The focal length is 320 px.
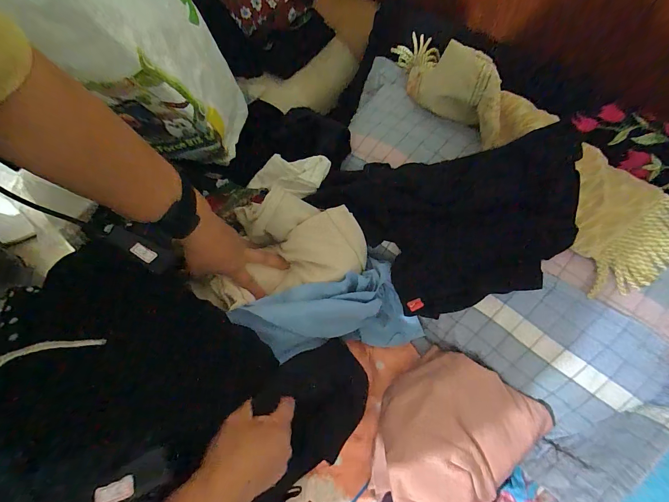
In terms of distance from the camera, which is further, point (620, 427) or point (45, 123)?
point (620, 427)

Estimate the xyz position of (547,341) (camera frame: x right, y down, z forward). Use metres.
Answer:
(0.272, 0.116, 0.407)

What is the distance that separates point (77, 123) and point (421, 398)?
1.556ft

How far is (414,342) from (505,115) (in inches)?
14.61

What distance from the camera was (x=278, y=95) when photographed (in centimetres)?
65.9

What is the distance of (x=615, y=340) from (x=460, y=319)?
0.175 m

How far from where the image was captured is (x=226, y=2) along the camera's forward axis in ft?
1.901

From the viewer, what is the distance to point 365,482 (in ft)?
1.504

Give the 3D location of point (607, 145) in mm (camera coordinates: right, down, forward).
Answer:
(403, -155, 469)

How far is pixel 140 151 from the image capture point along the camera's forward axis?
0.299 metres

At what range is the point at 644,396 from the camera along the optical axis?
1.235 ft

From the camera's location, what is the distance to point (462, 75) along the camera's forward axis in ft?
1.486

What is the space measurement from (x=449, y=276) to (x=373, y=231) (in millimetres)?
125

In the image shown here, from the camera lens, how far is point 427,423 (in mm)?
414

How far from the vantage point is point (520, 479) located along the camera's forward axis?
41.2 cm

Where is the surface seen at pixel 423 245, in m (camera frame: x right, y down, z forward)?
(0.128, -0.007, 0.455)

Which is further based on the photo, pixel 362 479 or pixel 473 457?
pixel 362 479

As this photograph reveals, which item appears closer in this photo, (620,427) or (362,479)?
(620,427)

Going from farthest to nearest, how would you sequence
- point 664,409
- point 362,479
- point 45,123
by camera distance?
1. point 362,479
2. point 664,409
3. point 45,123

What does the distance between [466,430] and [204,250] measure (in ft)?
1.286

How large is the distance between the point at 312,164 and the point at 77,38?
297mm

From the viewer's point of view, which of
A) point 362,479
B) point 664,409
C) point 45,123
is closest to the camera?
point 45,123

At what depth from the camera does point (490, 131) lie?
0.480m
